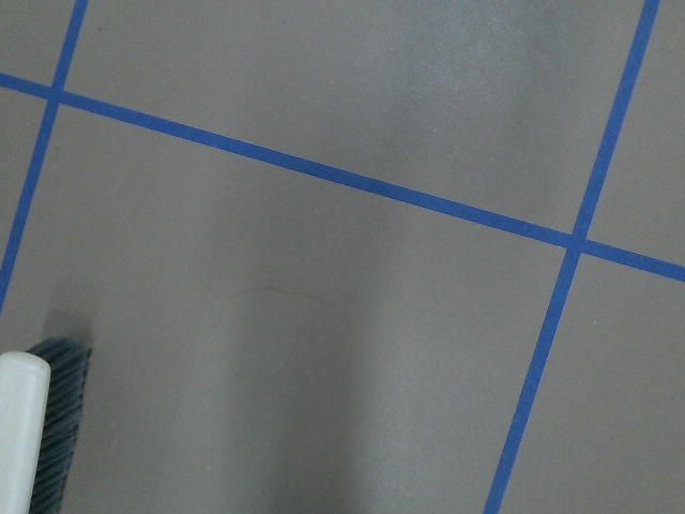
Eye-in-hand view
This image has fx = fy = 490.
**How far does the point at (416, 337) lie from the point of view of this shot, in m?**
around 0.358 m

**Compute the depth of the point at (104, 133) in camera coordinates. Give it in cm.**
around 37.6 cm

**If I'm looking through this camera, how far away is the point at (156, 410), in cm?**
around 37.5 cm

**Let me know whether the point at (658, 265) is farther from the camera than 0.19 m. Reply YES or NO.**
YES

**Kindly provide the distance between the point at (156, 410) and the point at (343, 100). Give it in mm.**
around 271 mm

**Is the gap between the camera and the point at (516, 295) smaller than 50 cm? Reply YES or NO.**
YES

